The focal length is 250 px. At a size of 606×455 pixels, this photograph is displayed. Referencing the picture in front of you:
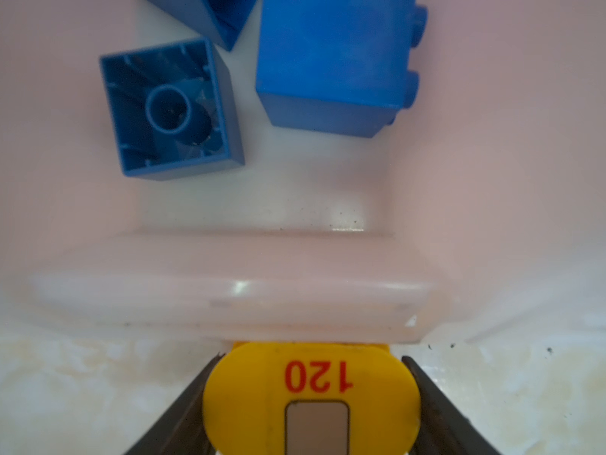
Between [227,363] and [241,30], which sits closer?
[227,363]

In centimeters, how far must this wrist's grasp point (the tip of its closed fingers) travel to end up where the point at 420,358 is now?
4.7

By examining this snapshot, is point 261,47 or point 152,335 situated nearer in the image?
point 261,47

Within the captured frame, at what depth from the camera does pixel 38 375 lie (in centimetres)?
11.0

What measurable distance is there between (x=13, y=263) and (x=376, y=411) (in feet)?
0.471

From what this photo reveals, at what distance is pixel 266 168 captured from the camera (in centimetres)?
9.7

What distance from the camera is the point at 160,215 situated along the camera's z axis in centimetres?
10.0

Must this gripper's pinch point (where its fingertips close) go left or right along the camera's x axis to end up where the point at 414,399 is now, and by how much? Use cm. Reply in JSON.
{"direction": "right", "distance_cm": 2.8}

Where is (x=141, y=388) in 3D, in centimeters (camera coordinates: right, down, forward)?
(-6.7, 6.2, 10.9)

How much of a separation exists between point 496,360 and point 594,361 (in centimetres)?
4.2

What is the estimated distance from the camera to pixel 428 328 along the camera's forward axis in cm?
10.4

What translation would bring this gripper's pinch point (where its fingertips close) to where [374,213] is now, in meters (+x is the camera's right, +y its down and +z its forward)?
(0.024, -0.054, 0.002)

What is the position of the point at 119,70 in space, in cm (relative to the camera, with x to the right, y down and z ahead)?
(-5.3, -4.3, 7.6)

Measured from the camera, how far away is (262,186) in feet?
0.322

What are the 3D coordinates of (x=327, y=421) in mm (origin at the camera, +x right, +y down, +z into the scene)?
(7, 49, 70)

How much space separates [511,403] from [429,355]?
0.137 ft

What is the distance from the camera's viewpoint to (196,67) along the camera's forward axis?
80 mm

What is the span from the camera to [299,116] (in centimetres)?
7.9

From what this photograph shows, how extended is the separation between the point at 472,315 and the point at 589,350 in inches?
2.10

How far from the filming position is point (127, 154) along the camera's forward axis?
0.250ft

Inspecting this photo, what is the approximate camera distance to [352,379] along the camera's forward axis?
0.229 feet

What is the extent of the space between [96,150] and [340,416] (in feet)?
0.398

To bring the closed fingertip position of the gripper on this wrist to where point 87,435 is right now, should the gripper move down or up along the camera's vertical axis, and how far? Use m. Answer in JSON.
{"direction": "down", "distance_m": 0.032}

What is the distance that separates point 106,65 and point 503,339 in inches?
6.56

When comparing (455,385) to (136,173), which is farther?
(455,385)
